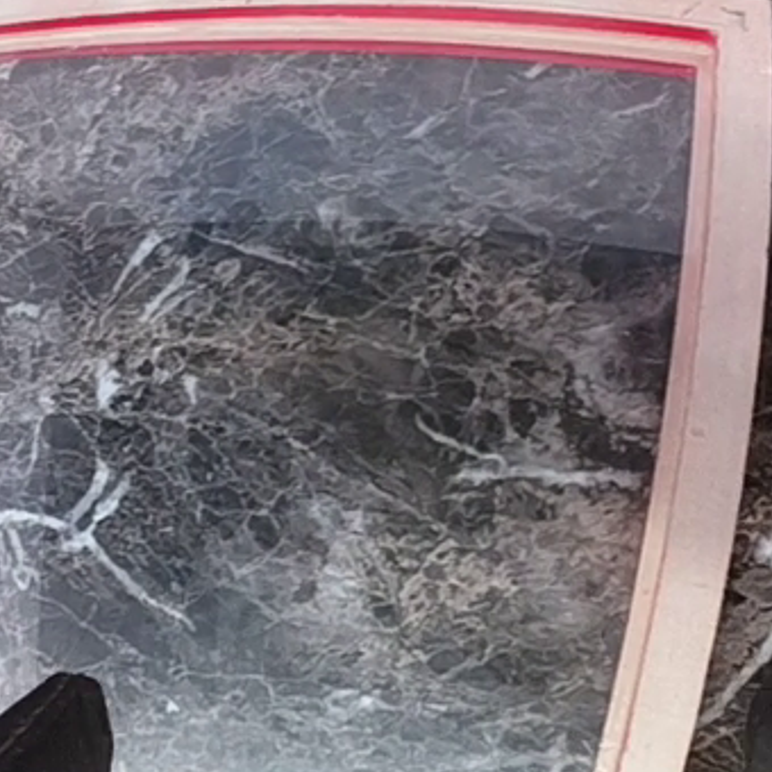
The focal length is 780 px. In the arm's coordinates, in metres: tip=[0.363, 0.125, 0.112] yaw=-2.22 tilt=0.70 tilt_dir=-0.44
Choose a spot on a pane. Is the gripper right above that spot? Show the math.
Pane: pixel (255, 400)
Going straight down, the gripper lands at: (499, 626)
Gap right in the image ≈ -0.068 m
Gap up in the image ≈ 0.061 m
Image right, in the arm's axes = (cos(yaw), sin(yaw)) = (cos(-2.22), sin(-2.22)) = (-0.605, -0.797)
Image up, in the arm's axes = (-sin(yaw), cos(yaw)) = (0.797, -0.605)
Move = gap right × image right + gap up × image up = -0.068 × (-0.605, -0.797) + 0.061 × (0.797, -0.605) = (0.090, 0.017) m
New position = tip + move = (0.363, 0.125) + (0.090, 0.017) = (0.453, 0.142) m
Length of the move = √(0.090² + 0.017²) = 0.092 m
Lined up (within 0.02 m)? 0.092 ≥ 0.02, so no
